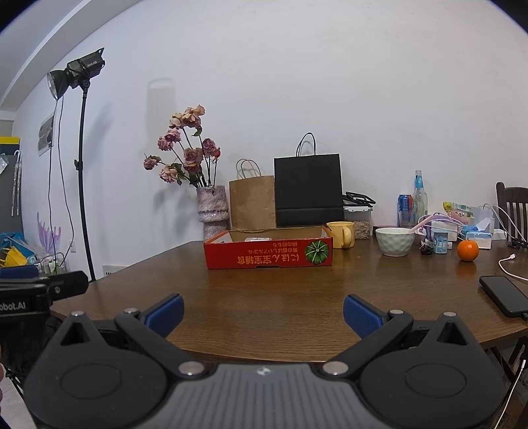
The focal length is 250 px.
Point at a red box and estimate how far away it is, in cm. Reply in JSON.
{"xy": [307, 246], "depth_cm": 59.0}
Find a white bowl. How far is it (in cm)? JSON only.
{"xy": [395, 242], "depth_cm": 59.5}
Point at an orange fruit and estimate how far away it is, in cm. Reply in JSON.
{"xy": [466, 249], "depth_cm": 47.3}
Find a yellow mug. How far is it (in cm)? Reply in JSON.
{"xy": [342, 231], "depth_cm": 75.4}
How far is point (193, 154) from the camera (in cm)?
87.3
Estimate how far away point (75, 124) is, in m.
1.275
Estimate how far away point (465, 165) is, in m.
0.793
